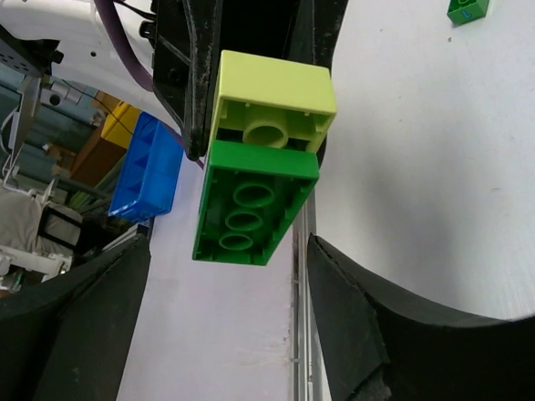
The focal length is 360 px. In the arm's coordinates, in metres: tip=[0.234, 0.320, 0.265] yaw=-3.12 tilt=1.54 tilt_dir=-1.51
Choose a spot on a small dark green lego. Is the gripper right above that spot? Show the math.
Small dark green lego: at (468, 2)
Going straight down, the gripper lands at: (471, 344)
Error right in the image ≈ 0.125 m
Error up in the image ≈ 0.328 m
Image right, in the arm's axes = (cos(yaw), sin(yaw)) = (cos(-3.12), sin(-3.12)) = (-1.000, -0.022)
Image up, in the arm's axes = (-sin(yaw), cos(yaw)) = (0.022, -1.000)
Move = error right × image right + error up × image up = 0.125 × (-1.000, -0.022) + 0.328 × (0.022, -1.000) = (-0.118, -0.331) m
New position = tip + move = (0.234, 0.320) + (-0.118, -0.331) = (0.116, -0.011) m
Length of the move = √((-0.118)² + (-0.331)²) = 0.351 m
Lined up (within 0.02 m)? 0.351 ≥ 0.02, so no
